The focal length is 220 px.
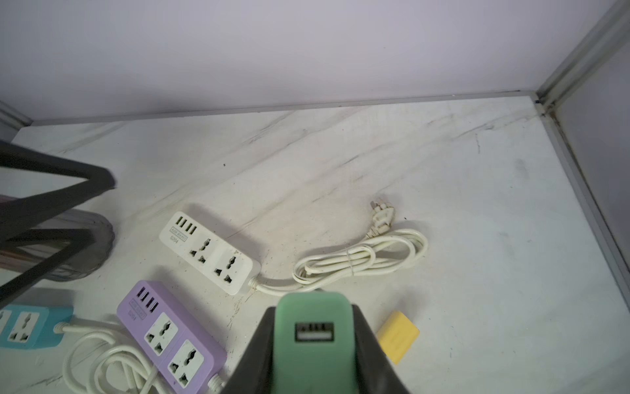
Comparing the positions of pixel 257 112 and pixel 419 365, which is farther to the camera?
pixel 257 112

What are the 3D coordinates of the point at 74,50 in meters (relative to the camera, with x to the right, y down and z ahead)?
(-0.430, -0.243, 0.399)

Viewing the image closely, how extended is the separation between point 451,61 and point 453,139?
125 millimetres

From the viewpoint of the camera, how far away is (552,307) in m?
0.262

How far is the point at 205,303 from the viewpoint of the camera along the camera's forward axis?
318 mm

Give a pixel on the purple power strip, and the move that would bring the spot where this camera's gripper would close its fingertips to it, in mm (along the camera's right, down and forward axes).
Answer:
(170, 341), offset (-175, 120, 178)

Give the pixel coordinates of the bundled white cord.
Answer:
(361, 259)

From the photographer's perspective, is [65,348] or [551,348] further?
[65,348]

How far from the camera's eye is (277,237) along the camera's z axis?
1.122ft

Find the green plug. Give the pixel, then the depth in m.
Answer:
(315, 344), 0.073 m

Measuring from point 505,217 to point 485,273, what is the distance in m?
0.084

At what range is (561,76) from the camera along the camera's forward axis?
366mm

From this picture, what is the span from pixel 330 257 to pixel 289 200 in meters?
0.115

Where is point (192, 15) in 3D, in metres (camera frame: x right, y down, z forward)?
(-0.184, -0.257, 0.340)

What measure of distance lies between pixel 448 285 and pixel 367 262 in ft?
0.355

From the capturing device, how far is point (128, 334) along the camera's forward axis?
0.315 meters

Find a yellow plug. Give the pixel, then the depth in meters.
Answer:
(397, 336), 0.235 meters

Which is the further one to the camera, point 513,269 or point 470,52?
point 470,52

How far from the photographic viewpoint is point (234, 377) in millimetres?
64

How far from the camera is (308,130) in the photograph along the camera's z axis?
0.421 meters

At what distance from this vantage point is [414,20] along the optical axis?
0.329 m
